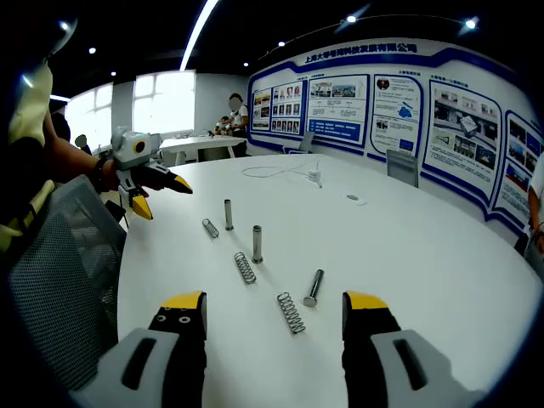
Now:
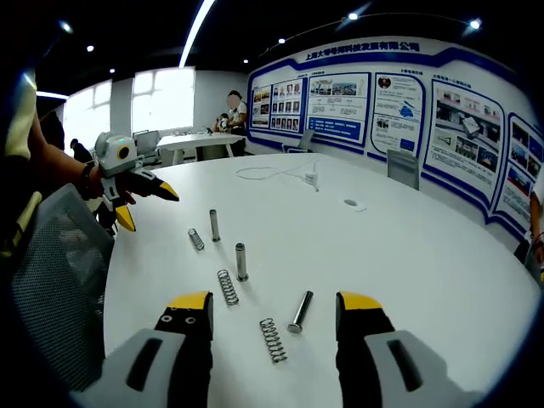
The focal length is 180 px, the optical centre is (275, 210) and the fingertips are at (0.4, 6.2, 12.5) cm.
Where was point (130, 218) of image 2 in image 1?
[147, 207]
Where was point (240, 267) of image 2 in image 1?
[256, 249]
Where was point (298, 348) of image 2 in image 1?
[313, 322]
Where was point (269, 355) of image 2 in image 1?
[287, 327]
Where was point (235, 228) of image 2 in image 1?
[245, 219]
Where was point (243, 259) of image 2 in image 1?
[259, 242]
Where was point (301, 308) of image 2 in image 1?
[314, 284]
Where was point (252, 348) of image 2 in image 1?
[270, 322]
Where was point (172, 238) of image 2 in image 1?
[185, 228]
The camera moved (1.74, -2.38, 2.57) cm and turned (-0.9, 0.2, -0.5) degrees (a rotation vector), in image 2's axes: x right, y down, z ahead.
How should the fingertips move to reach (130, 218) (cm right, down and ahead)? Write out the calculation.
In image 1: (147, 207)
Lens distortion: too large to triangulate
Estimated depth ≈ 20.2 cm
Right of the camera ≈ -21.5 cm
Down from the camera ≈ 1.2 cm
Offset = (right, down, depth) − fingertips = (-21.5, 1.2, 20.2) − (0.4, 6.2, 12.5) = (-21.9, -5.0, 7.7) cm
Is that point where the fingertips would close? no
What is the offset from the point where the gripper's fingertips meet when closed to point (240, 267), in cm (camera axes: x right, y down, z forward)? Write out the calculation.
In image 1: (256, 249)
Lens distortion: too large to triangulate
Estimated depth ≈ 22.1 cm
Right of the camera ≈ -4.6 cm
Down from the camera ≈ 7.3 cm
Offset = (right, down, depth) − fingertips = (-4.6, 7.3, 22.1) − (0.4, 6.2, 12.5) = (-5.0, 1.1, 9.6) cm
Is that point where the fingertips would close? no
